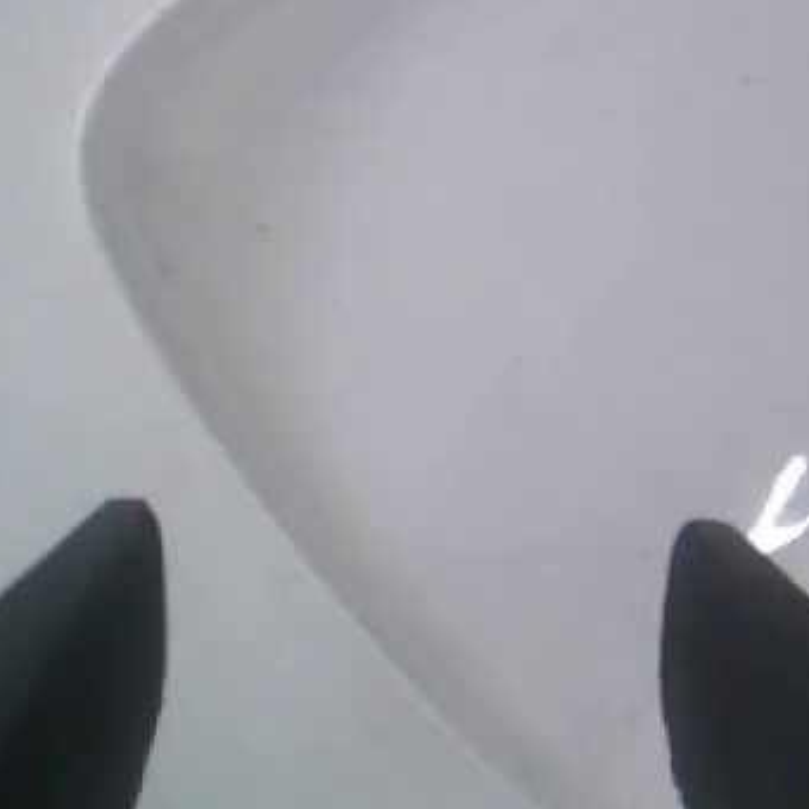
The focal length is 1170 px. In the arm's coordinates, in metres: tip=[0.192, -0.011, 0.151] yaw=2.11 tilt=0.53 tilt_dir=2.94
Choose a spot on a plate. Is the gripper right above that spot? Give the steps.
Plate: at (636, 231)
Spot straight below the gripper: (184, 485)
Offset right in the image ≈ 0.113 m
Offset up in the image ≈ 0.063 m
Image right, in the arm's axes = (cos(yaw), sin(yaw)) = (cos(2.11), sin(2.11)) = (-0.513, 0.858)
Image up, in the arm's axes = (-sin(yaw), cos(yaw)) = (-0.858, -0.513)
Move = offset right · image right + offset up · image up = 0.113 · (-0.513, 0.858) + 0.063 · (-0.858, -0.513) = (-0.112, 0.065) m
Goal = tip + move = (0.192, -0.011) + (-0.112, 0.065) = (0.080, 0.054) m
Distance to move = √((-0.112)² + 0.065²) = 0.129 m
Lined up (within 0.02 m)? 0.129 ≥ 0.02, so no
